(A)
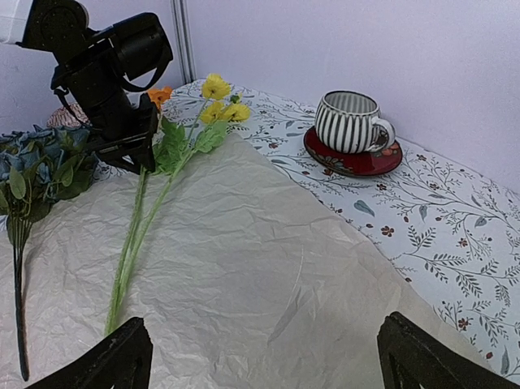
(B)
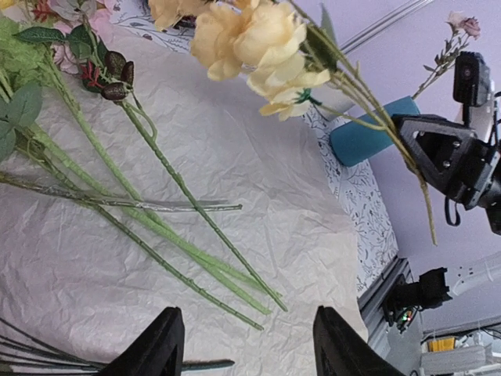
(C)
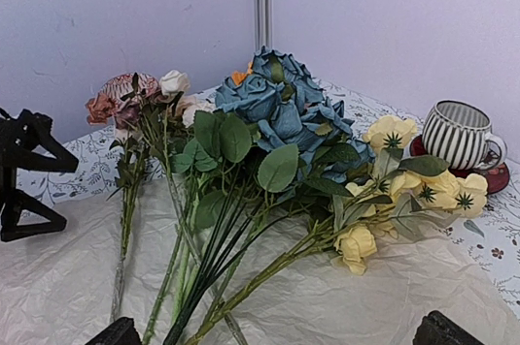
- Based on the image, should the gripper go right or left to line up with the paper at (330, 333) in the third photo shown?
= right
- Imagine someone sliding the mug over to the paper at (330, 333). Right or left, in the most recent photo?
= left
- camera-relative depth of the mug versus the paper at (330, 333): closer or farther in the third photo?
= farther
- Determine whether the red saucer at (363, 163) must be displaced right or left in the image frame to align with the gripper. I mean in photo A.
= left
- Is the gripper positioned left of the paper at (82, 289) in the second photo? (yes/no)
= no
